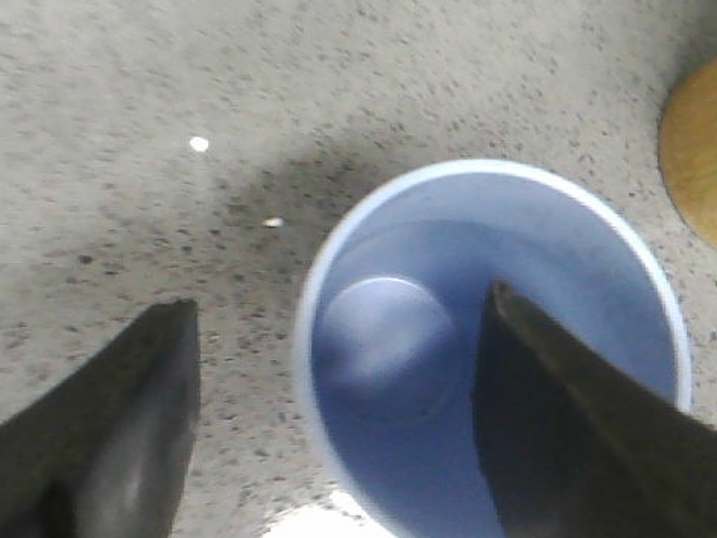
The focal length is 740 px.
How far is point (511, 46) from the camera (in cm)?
27.3
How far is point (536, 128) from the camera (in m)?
0.27
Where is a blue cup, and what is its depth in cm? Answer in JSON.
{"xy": [389, 315], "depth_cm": 24.1}
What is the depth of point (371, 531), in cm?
22.9
